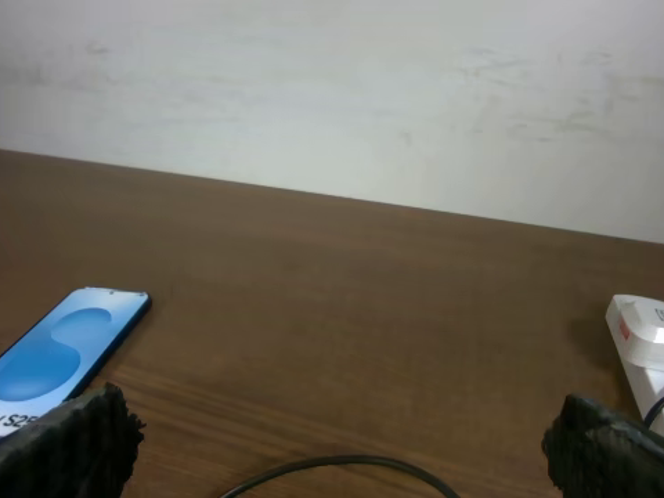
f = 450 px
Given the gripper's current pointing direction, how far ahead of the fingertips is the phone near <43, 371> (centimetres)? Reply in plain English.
Projected onto the approach axis, the distance from the fingertips to the phone near <43, 371> comes to 18.1 centimetres.
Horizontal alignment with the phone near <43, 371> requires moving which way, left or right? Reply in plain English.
To reach the phone near <43, 371>, the hand has to go left.
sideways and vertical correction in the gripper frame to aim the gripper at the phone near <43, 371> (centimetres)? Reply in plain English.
Aligning the claw with the phone near <43, 371> in the gripper frame takes 21.9 centimetres to the left and 14.3 centimetres down.
